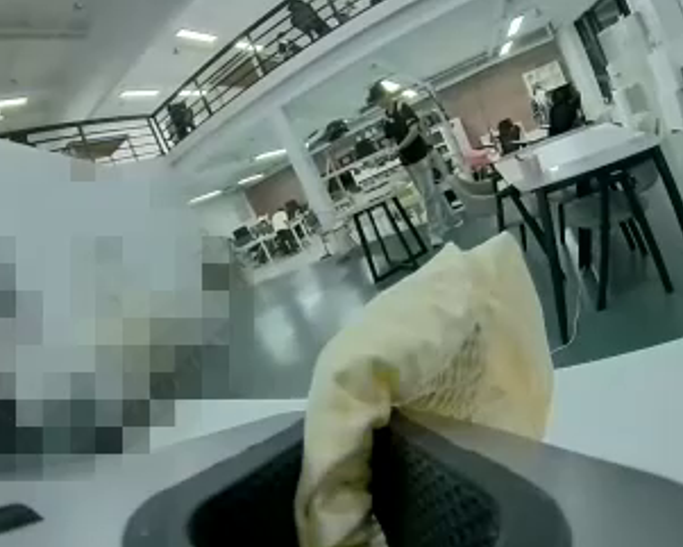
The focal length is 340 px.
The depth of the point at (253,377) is 2.6m.
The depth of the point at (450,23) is 3.9m.
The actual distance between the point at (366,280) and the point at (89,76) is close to 7.4m.
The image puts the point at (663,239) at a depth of 1.6m.
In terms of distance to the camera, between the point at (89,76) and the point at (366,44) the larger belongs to the point at (89,76).
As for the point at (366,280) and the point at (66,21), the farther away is the point at (66,21).
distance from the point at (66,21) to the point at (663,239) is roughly 8.5m
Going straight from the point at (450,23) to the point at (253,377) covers 5.0m.
